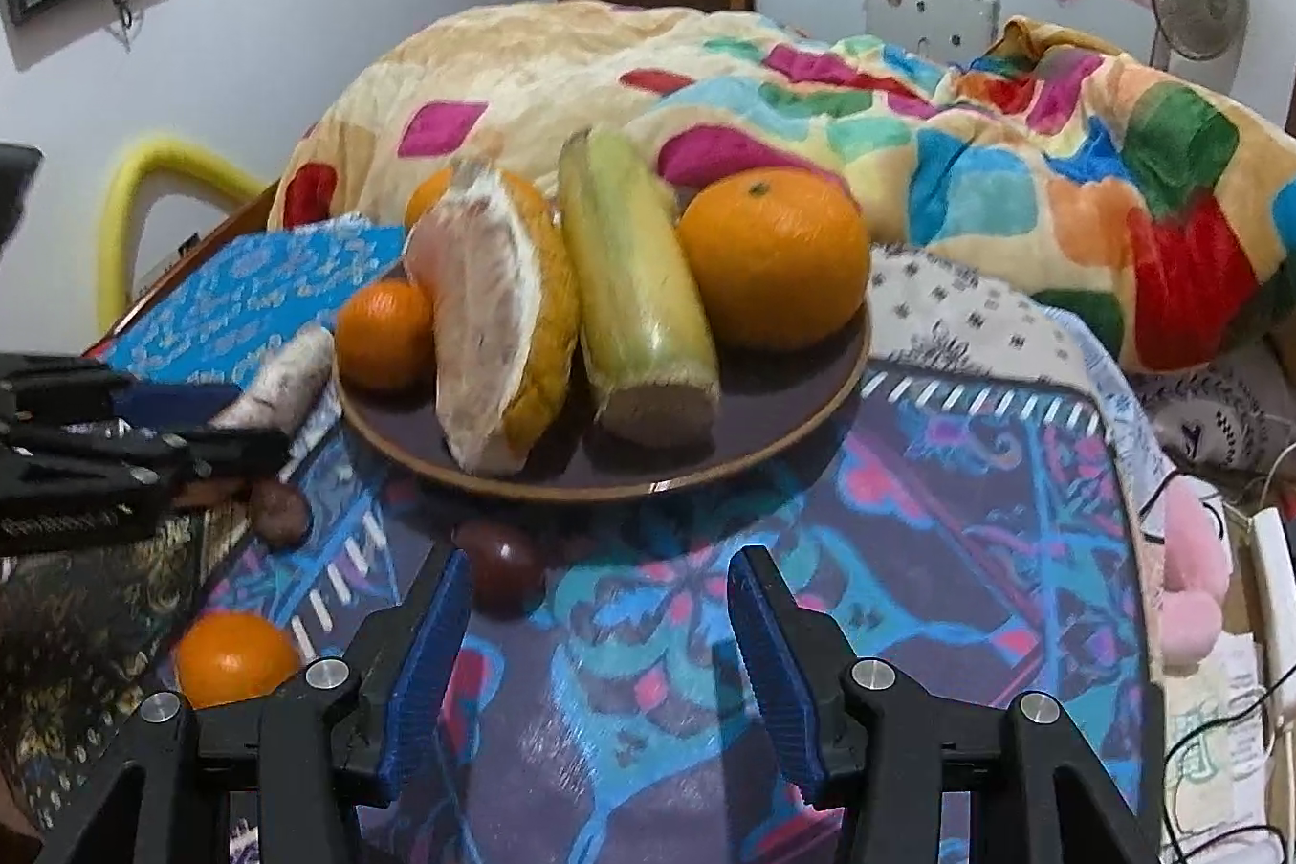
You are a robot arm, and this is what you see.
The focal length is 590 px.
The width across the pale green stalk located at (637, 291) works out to 31 mm.
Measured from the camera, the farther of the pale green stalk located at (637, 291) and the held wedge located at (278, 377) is the held wedge.
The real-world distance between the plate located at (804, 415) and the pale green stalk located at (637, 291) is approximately 56 mm.
